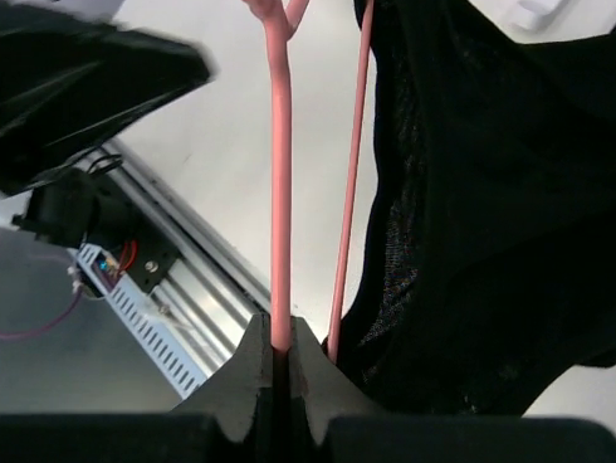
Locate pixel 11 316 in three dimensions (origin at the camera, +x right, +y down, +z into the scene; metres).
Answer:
(-0.434, 0.124, 0.693)

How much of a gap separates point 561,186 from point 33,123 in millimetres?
338

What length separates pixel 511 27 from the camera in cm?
47.1

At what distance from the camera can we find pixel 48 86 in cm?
15.6

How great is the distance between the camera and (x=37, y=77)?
6.05 inches

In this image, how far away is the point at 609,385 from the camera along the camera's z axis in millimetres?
376

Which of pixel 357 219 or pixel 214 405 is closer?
pixel 214 405

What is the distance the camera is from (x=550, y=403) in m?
0.389

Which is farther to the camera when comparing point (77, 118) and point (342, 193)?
point (342, 193)

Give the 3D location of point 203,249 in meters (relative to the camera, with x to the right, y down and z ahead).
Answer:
(-0.123, 0.022, 0.571)

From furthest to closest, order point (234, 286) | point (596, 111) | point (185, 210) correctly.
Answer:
point (185, 210) > point (234, 286) > point (596, 111)

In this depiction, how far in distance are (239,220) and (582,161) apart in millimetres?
337

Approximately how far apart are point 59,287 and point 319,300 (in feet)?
1.287

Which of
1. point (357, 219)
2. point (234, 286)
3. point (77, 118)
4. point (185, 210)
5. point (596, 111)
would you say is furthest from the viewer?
point (185, 210)

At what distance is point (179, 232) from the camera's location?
0.589 meters

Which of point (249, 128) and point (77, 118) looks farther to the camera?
point (249, 128)

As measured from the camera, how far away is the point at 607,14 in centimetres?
43.7

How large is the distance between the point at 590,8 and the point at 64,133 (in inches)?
18.01

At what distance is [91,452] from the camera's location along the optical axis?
0.100 feet

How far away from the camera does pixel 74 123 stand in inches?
6.66

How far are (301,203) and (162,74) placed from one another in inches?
14.24

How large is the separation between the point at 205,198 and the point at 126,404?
264 mm

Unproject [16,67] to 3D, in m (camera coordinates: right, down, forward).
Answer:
(-0.090, -0.051, 0.149)
